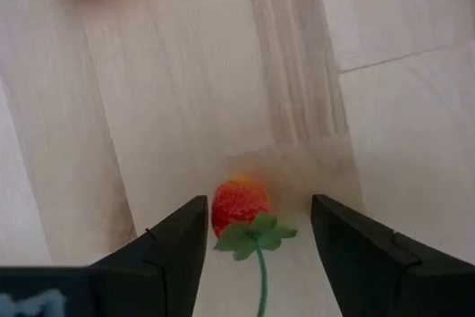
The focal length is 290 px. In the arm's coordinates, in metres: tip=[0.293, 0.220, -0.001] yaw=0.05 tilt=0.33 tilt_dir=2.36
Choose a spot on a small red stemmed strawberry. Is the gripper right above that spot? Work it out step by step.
Small red stemmed strawberry: at (241, 202)
Going straight down, the gripper lands at: (258, 205)
Offset right in the picture ≈ -0.005 m
Offset up in the picture ≈ 0.003 m
Picture right, in the arm's axes = (cos(yaw), sin(yaw)) = (cos(0.05), sin(0.05)) = (0.999, 0.050)
Picture up, in the arm's axes = (-sin(yaw), cos(yaw)) = (-0.050, 0.999)
Move = offset right × picture right + offset up × picture up = -0.005 × (0.999, 0.050) + 0.003 × (-0.050, 0.999) = (-0.005, 0.003) m
New position = tip + move = (0.293, 0.220) + (-0.005, 0.003) = (0.288, 0.223) m
Length of the move = √((-0.005)² + 0.003²) = 0.006 m
Lined up (within 0.02 m)? 0.006 < 0.02, so yes
